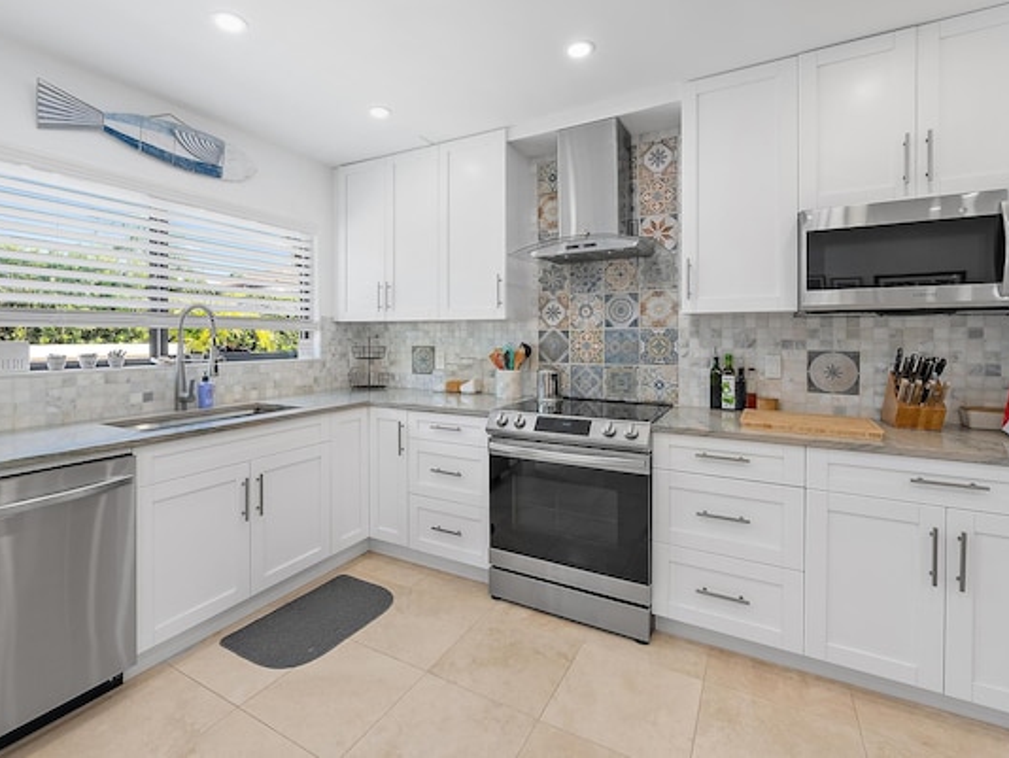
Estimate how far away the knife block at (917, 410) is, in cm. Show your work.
Endpoints: (882, 405), (946, 405)
Real size ≈ 26.2 cm
Size in pixels = 946 - 882 = 64 px
Focal length ≈ 510 px
Depth = focal length · real size / size in pixels = 510 · 26.2 / 64 = 208.8 cm
